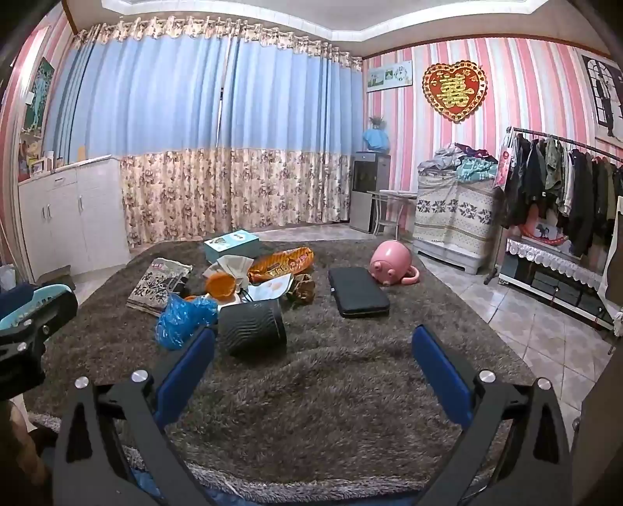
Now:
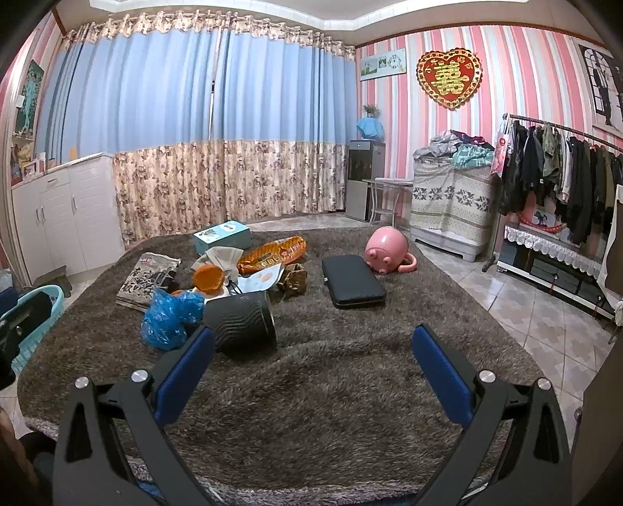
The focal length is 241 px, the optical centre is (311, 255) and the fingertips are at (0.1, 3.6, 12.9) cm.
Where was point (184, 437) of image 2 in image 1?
[201, 433]
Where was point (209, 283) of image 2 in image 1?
[221, 290]
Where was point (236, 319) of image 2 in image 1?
[250, 325]
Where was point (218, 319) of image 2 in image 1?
[232, 324]
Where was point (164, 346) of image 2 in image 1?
[177, 349]
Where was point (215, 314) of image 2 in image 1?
[229, 319]
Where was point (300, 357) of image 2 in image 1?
[309, 362]
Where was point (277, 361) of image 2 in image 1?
[287, 365]
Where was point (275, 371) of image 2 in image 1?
[286, 374]
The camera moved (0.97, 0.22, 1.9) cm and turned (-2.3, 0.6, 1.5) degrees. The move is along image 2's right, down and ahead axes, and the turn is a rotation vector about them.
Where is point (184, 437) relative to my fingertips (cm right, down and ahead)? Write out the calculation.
Match in image 1: (201, 433)
Lens distortion: too large to triangulate
Depth ≈ 13.6 cm
Right of the camera ≈ -10.6 cm
Down from the camera ≈ 15.2 cm
Offset = (right, down, depth) − fingertips = (-10.6, 15.2, 13.6) − (0.1, 3.6, 12.9) = (-10.7, 11.6, 0.7) cm
Is that point where the fingertips would close? no
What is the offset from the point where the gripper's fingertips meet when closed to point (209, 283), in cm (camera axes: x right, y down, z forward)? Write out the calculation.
Match in image 1: (221, 290)
Lens distortion: too large to triangulate
Depth ≈ 32.2 cm
Right of the camera ≈ -14.7 cm
Down from the camera ≈ 4.0 cm
Offset = (right, down, depth) − fingertips = (-14.7, 4.0, 32.2) − (0.1, 3.6, 12.9) = (-14.8, 0.4, 19.3) cm
Is that point where the fingertips would close? no
